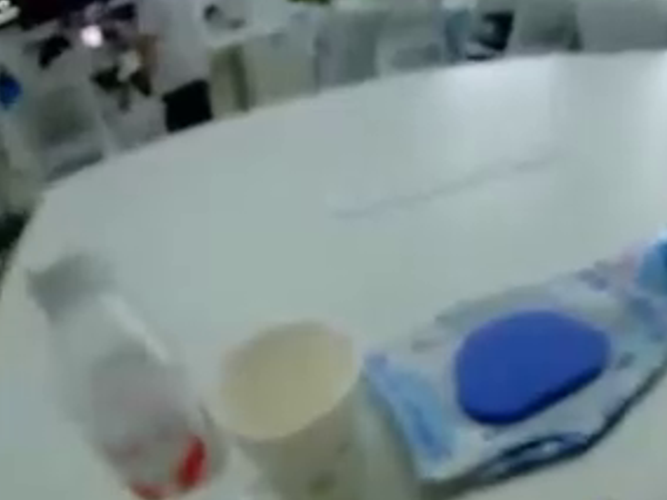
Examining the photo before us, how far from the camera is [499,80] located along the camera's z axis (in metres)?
0.971

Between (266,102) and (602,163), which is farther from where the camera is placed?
(266,102)

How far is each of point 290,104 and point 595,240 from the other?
0.749m

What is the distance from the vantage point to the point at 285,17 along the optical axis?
10.739ft

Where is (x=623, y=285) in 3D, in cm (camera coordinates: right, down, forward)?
(20.9, 2.2, 31.9)

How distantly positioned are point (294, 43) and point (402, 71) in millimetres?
856

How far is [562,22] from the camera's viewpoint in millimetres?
2050

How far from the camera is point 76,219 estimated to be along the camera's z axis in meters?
0.700

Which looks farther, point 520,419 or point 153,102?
point 153,102

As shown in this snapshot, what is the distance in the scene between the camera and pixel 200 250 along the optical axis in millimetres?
522

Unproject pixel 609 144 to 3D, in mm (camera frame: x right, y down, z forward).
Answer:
(372, -159, 608)

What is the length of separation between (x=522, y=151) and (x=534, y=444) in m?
0.466

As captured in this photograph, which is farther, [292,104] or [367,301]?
[292,104]

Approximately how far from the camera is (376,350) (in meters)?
0.314

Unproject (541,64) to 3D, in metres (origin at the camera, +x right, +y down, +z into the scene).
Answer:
(0.485, -0.476, 1.103)

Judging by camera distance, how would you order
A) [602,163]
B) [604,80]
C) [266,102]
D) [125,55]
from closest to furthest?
[602,163]
[604,80]
[125,55]
[266,102]

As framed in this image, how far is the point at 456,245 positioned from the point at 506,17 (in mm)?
2514

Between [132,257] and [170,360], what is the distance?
0.392 m

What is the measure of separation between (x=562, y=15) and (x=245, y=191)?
2.114 metres

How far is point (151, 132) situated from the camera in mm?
2536

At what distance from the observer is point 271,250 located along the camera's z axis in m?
0.493

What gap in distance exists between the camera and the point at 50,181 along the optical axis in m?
2.158

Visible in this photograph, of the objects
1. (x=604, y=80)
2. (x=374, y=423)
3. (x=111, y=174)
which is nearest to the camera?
(x=374, y=423)
